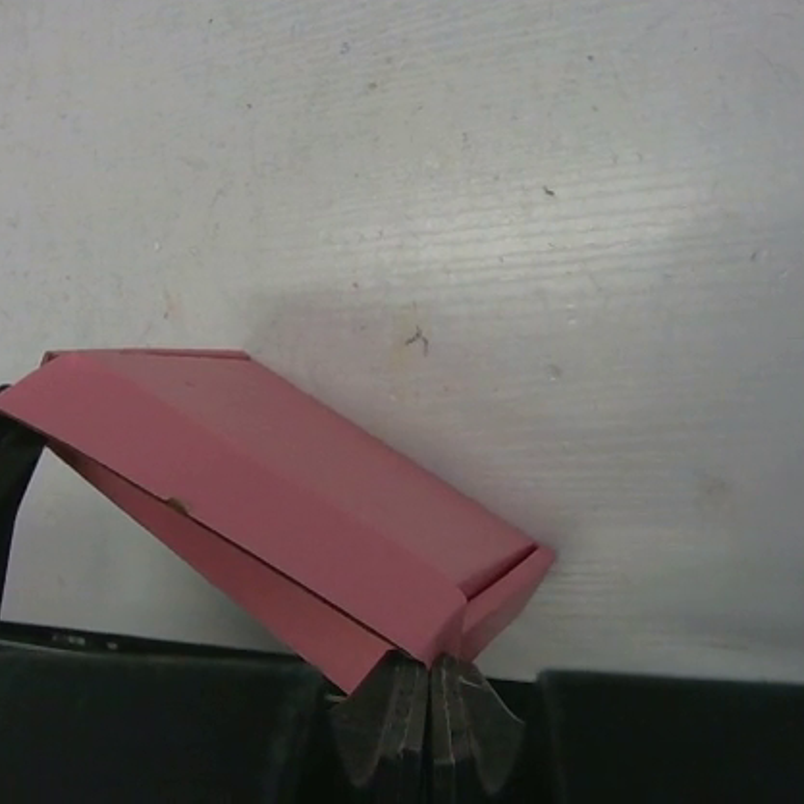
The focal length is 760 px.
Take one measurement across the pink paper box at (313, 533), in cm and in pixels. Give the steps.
Physical size ~ 12.4 cm
Opposite edges: (44, 361), (484, 643)
Size in the image = sqrt((484 - 44)**2 + (643 - 361)**2) = 523 px
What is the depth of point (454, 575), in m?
0.165
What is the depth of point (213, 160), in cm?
26.9
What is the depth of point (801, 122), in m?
0.192
